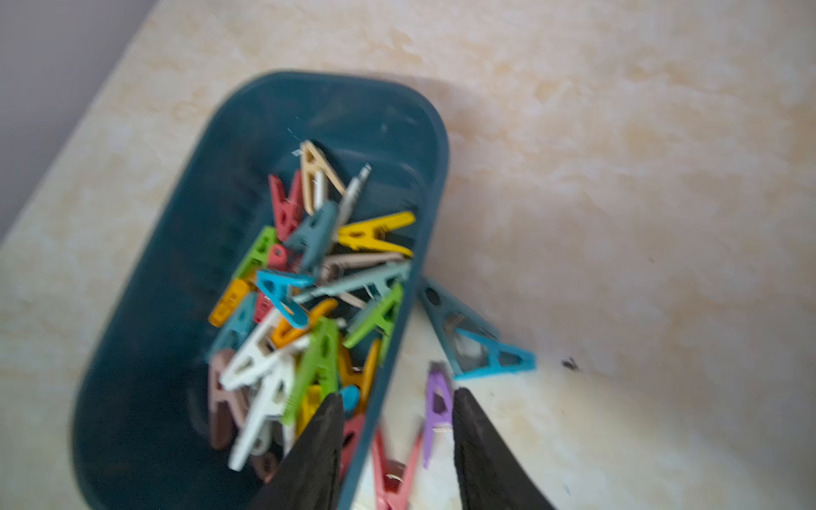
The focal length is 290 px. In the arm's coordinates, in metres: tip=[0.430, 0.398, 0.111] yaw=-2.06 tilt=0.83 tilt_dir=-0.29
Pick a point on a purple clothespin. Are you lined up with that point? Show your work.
Purple clothespin: at (437, 399)
Going straight down, the gripper lands at: (432, 389)
Error right in the picture ≈ 0.003 m
Error up in the picture ≈ -0.005 m
Picture right, in the arm's axes = (cos(yaw), sin(yaw)) = (cos(-2.06), sin(-2.06)) = (-0.470, -0.883)
Picture up, in the arm's axes = (-sin(yaw), cos(yaw)) = (0.883, -0.470)
Move = error right * picture right + error up * picture up = 0.003 * (-0.470, -0.883) + (-0.005) * (0.883, -0.470) = (-0.006, 0.000) m
Target = tip + move = (0.430, 0.398) + (-0.006, 0.000) = (0.424, 0.398) m
Distance to move = sqrt((-0.006)^2 + 0.000^2) = 0.006 m
Lined up (within 0.02 m)? 0.006 < 0.02, so yes
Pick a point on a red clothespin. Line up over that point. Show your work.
Red clothespin: at (392, 479)
Going straight down, the gripper lands at: (432, 389)
Error right in the picture ≈ -0.026 m
Error up in the picture ≈ -0.047 m
Picture right, in the arm's axes = (cos(yaw), sin(yaw)) = (cos(-2.06), sin(-2.06)) = (-0.470, -0.883)
Picture up, in the arm's axes = (-sin(yaw), cos(yaw)) = (0.883, -0.470)
Move = error right * picture right + error up * picture up = -0.026 * (-0.470, -0.883) + (-0.047) * (0.883, -0.470) = (-0.029, 0.045) m
Target = tip + move = (0.430, 0.398) + (-0.029, 0.045) = (0.401, 0.443) m
Distance to move = sqrt((-0.029)^2 + 0.045^2) = 0.054 m
Lined up to begin with (within 0.02 m)? 0.054 >= 0.02, so no
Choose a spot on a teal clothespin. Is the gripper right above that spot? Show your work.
Teal clothespin: at (451, 315)
Going straight down, the gripper lands at: (432, 389)
Error right in the picture ≈ 0.014 m
Error up in the picture ≈ 0.040 m
Picture right, in the arm's axes = (cos(yaw), sin(yaw)) = (cos(-2.06), sin(-2.06)) = (-0.470, -0.883)
Picture up, in the arm's axes = (-sin(yaw), cos(yaw)) = (0.883, -0.470)
Move = error right * picture right + error up * picture up = 0.014 * (-0.470, -0.883) + 0.040 * (0.883, -0.470) = (0.029, -0.031) m
Target = tip + move = (0.430, 0.398) + (0.029, -0.031) = (0.459, 0.367) m
Distance to move = sqrt(0.029^2 + (-0.031)^2) = 0.042 m
Lined up (within 0.02 m)? 0.042 >= 0.02, so no
